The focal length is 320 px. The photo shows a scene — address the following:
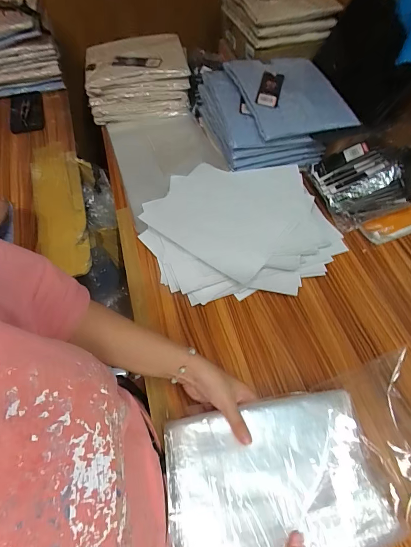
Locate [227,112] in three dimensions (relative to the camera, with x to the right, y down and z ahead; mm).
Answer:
(48, -353, 694)

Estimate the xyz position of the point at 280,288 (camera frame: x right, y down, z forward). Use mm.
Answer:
(134, 27, 563)

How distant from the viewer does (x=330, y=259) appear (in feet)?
1.997

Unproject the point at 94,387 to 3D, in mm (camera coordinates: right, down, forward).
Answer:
(-77, 79, 218)

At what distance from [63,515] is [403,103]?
3.747ft

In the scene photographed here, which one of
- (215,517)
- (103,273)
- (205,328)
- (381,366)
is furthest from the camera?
(103,273)

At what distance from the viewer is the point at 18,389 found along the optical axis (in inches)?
7.05

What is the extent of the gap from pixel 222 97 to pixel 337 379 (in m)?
0.620

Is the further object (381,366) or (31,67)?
(31,67)

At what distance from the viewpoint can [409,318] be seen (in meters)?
0.565

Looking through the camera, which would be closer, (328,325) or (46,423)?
(46,423)

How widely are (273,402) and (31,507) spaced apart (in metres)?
0.327

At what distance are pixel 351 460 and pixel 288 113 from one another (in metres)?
0.600

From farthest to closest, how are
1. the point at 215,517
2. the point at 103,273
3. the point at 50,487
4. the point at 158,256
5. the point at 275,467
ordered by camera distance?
the point at 103,273 → the point at 158,256 → the point at 275,467 → the point at 215,517 → the point at 50,487

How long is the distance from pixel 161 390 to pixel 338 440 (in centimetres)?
24.7

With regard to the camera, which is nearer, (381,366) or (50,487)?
(50,487)

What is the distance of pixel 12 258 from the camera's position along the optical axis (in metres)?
0.295

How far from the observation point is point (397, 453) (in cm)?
44.0

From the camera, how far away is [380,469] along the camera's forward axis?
1.424 feet

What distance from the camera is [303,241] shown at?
60.5 cm

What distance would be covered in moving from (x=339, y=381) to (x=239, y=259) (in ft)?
0.851

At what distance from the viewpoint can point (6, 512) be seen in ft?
0.516

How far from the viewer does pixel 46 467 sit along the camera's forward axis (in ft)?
0.571
